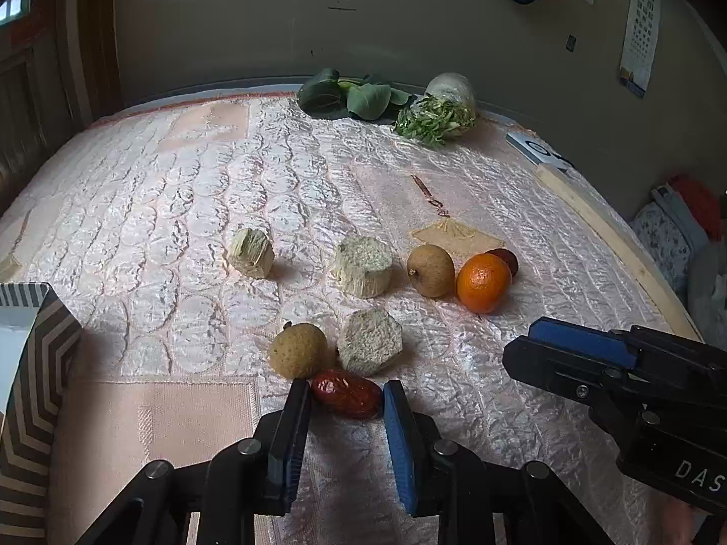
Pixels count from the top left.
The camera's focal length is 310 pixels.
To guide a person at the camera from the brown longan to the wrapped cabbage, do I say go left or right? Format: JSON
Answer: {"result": "right"}
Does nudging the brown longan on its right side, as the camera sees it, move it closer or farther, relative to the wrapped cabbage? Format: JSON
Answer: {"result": "farther"}
